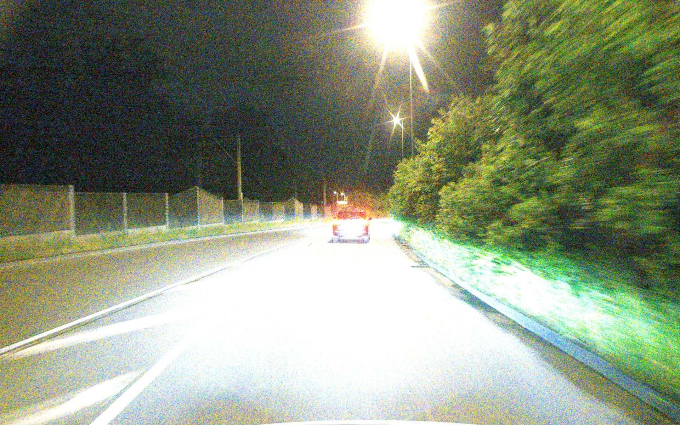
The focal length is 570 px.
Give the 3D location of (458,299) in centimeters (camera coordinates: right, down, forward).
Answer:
(202, 155, 1027)

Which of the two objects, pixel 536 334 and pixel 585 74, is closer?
pixel 585 74

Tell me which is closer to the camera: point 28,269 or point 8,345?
point 8,345

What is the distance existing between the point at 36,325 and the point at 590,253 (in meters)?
7.47

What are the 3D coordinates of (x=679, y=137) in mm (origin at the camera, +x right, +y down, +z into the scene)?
(3102, -628, 5311)

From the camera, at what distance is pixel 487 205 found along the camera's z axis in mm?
11115

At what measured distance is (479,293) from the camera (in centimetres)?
1053

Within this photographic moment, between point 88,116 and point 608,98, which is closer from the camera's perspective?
point 608,98

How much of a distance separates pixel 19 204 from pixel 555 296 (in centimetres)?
1636

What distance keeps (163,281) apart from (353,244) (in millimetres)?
14945

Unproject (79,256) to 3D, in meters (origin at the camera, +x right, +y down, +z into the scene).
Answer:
(-8.74, 1.48, 18.82)

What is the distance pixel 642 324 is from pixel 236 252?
1843cm

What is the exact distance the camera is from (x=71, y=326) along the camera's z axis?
7602 millimetres

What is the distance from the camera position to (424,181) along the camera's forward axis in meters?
22.1

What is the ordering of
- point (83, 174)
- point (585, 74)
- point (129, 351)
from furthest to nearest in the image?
point (83, 174), point (129, 351), point (585, 74)

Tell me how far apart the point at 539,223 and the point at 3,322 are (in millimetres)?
7923

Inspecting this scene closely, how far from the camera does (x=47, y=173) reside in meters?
44.6

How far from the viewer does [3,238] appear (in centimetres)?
1672

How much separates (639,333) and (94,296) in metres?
9.18

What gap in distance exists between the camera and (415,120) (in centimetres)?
3000

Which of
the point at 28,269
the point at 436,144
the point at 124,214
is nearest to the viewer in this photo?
the point at 28,269

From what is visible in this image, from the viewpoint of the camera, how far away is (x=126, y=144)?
6980cm

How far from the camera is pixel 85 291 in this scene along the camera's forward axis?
1118 centimetres
